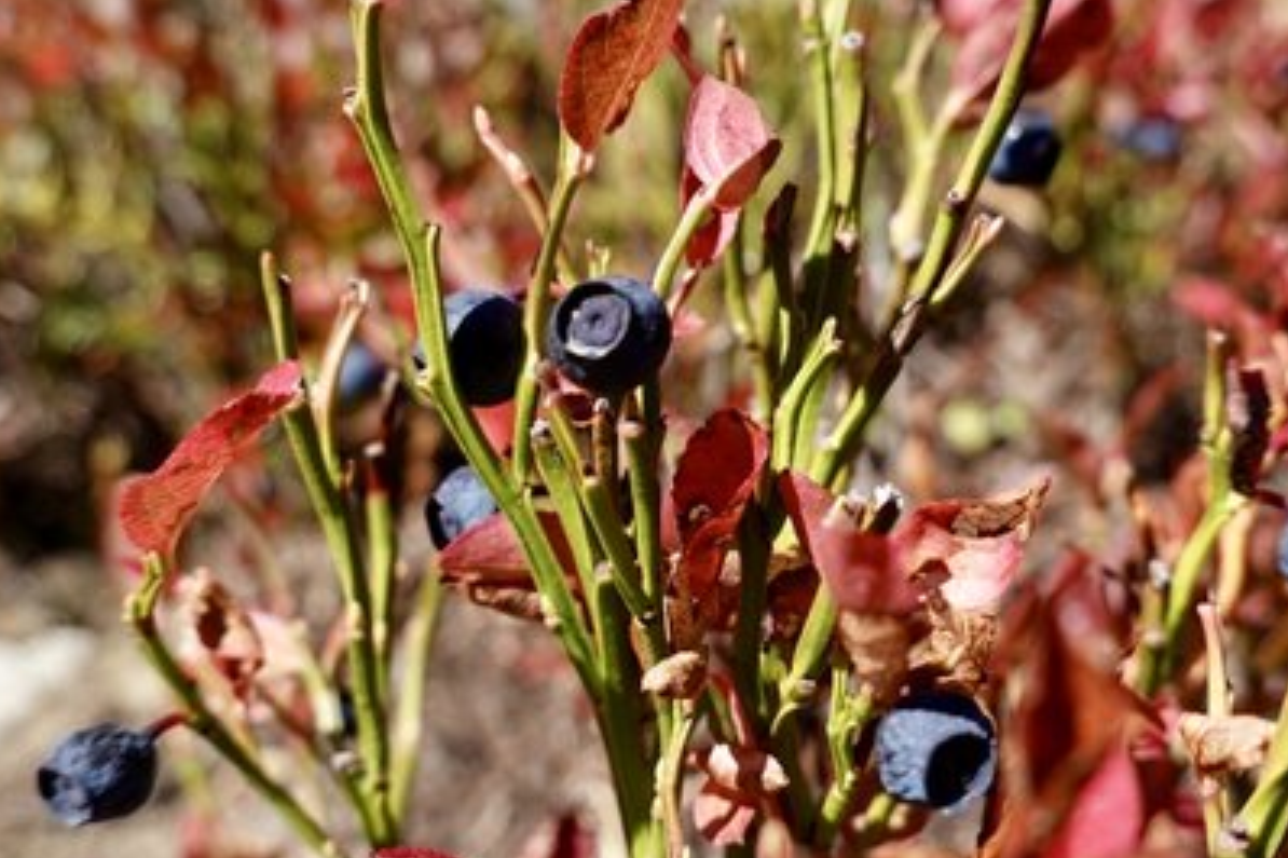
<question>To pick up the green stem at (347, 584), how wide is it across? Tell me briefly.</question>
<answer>The green stem at (347, 584) has a width of 0.002 meters.</answer>
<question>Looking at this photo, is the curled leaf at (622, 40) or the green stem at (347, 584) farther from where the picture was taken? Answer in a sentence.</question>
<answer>For the curled leaf at (622, 40) versus the green stem at (347, 584), the deeper object is the green stem.</answer>
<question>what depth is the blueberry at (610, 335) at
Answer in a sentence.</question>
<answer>The blueberry at (610, 335) has a depth from the camera of 0.136 meters.</answer>
